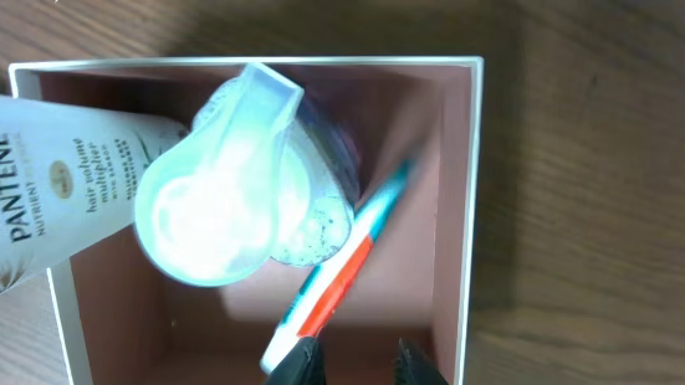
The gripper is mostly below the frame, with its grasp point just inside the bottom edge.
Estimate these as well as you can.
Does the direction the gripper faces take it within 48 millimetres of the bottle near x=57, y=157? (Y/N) N
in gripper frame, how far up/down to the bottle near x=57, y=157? 33 millimetres up
